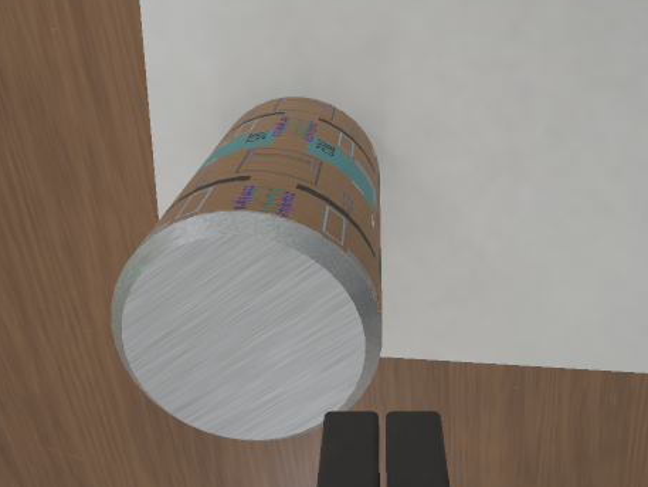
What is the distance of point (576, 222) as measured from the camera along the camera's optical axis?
0.260 m

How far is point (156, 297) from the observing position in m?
0.147

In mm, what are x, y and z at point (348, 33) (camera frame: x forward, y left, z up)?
(235, -9, 78)

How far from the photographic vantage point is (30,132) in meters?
0.262

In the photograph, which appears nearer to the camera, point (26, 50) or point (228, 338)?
point (228, 338)

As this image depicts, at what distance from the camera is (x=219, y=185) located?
0.519 feet

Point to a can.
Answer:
(261, 278)

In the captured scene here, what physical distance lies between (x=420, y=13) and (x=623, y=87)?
83 millimetres

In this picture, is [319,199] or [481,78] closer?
[319,199]

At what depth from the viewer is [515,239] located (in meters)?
0.266

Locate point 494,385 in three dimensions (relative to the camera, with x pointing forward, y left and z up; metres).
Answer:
(0.300, -0.082, -0.068)

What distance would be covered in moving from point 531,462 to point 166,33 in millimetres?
265

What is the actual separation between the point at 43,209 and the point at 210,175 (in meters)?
0.140

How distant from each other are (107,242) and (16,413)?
0.381 ft

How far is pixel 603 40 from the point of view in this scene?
0.229 meters

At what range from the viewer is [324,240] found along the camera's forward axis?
0.142 m

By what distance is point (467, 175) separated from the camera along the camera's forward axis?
255 mm
